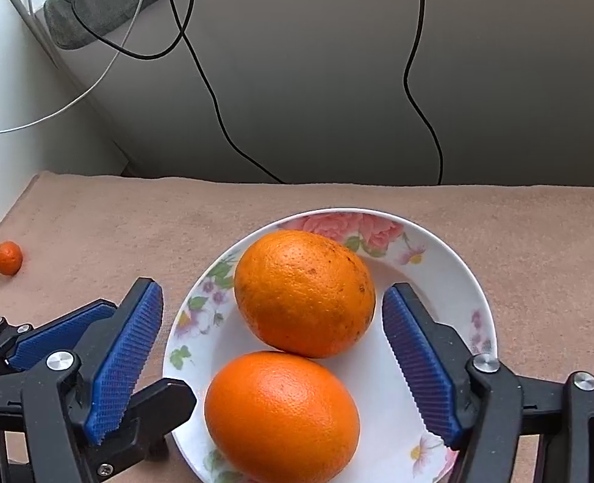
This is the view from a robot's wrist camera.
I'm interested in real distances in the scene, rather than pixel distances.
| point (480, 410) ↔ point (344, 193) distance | 8.7 inches |
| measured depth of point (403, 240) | 8.2 inches |
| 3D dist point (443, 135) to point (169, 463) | 15.2 inches |
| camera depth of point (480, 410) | 2.6 inches |
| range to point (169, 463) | 7.8 inches |
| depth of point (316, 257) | 6.8 inches |
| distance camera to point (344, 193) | 10.9 inches |
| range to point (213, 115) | 17.3 inches |
